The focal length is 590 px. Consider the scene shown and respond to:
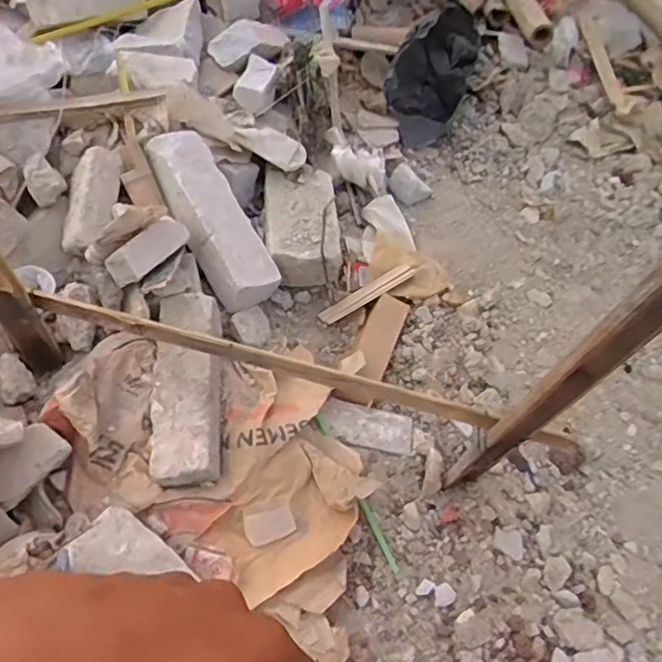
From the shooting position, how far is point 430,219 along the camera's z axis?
1.127 metres

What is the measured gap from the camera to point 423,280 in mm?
1043

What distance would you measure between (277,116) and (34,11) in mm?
445

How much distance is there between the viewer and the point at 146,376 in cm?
81.7

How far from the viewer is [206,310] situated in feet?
2.717

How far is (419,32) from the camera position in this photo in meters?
1.271

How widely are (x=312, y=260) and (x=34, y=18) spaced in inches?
25.77

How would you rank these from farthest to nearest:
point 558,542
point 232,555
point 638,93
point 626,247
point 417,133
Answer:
point 638,93 > point 417,133 > point 626,247 > point 558,542 > point 232,555

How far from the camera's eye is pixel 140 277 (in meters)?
0.828

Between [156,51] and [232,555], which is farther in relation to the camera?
[156,51]

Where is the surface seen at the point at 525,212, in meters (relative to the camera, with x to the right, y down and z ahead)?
(0.385, -0.233, 1.165)

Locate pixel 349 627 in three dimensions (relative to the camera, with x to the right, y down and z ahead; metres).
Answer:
(0.024, 0.378, 0.752)

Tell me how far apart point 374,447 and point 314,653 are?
0.937ft

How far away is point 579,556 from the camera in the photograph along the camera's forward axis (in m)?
0.844

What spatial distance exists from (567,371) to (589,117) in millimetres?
1106

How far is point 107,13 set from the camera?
1.061 m

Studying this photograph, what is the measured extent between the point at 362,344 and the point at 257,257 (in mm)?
220

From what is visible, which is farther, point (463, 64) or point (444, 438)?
point (463, 64)

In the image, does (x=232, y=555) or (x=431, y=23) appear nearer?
(x=232, y=555)

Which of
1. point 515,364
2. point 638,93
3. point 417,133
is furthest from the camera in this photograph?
point 638,93

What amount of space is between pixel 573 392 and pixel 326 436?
379 millimetres

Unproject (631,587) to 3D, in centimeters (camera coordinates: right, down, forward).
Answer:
(42.4, 36.2, 83.3)

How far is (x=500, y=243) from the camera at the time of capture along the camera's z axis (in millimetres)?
1130
